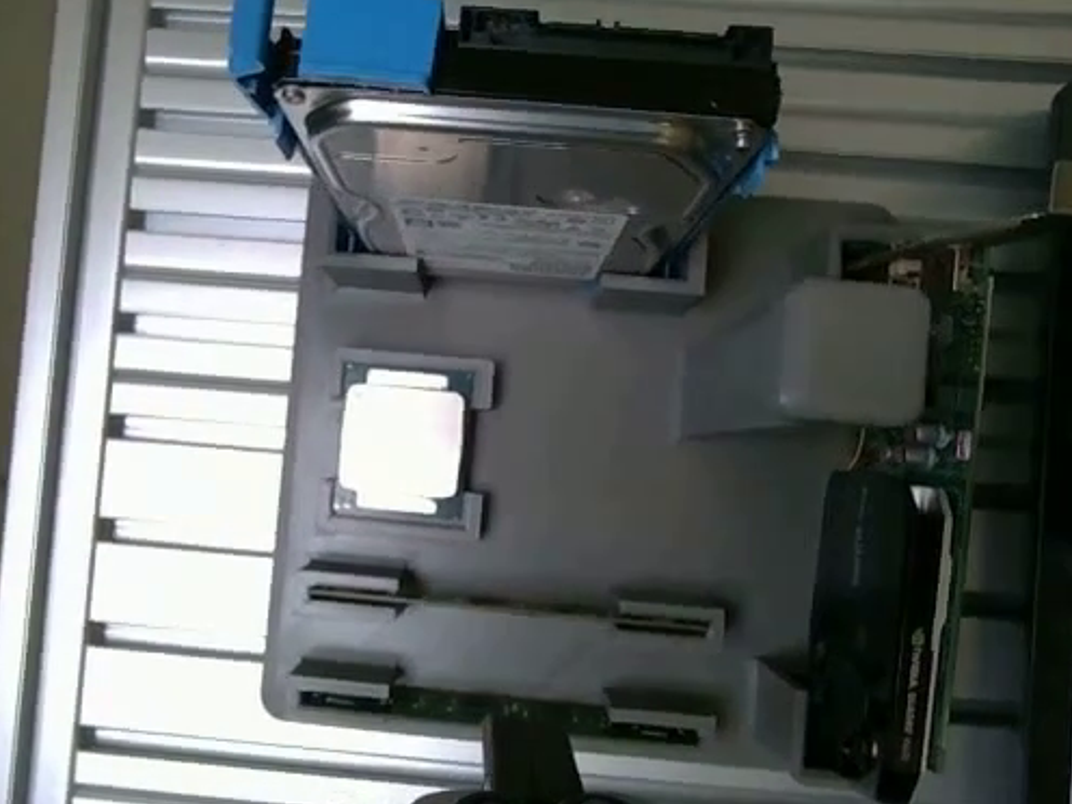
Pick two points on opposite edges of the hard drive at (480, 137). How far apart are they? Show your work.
True size ≈ 11.0 cm
Edges: (266, 113), (764, 169)
Apparent size = √((764 - 266)² + (169 - 113)²) = 501 px
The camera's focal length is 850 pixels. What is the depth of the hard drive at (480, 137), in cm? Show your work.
Depth = focal length · true size / apparent size = 850 · 11.0 / 501 = 18.7 cm
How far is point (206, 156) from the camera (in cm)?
33.0
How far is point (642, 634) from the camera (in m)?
0.290
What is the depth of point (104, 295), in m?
0.329
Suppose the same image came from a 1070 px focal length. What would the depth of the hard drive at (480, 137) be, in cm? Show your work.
Depth = focal length · true size / apparent size = 1070 · 11.0 / 501 = 23.5 cm
